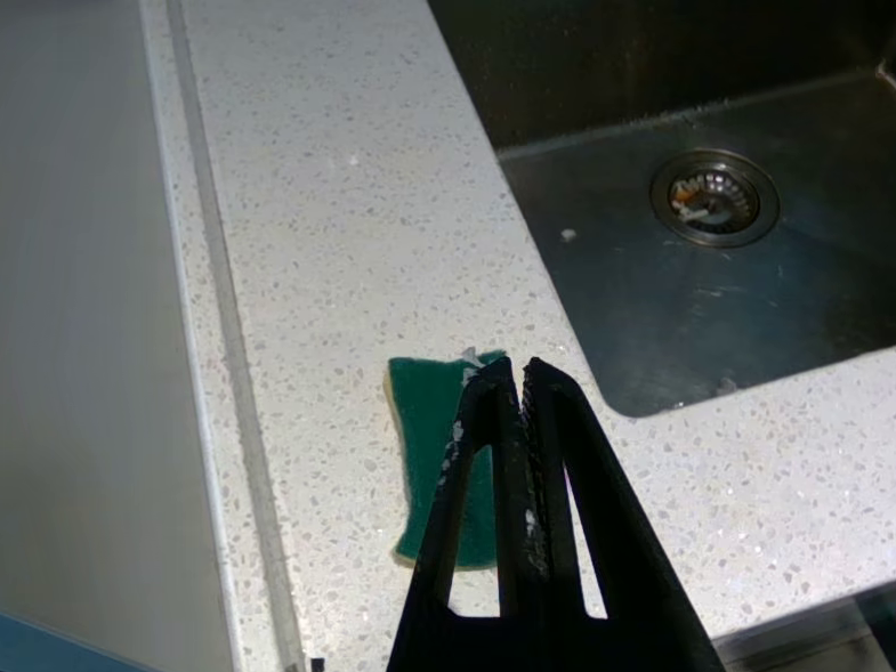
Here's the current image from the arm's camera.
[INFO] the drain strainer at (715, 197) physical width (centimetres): 12
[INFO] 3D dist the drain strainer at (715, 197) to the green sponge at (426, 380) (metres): 0.47
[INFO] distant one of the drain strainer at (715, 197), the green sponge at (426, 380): drain strainer
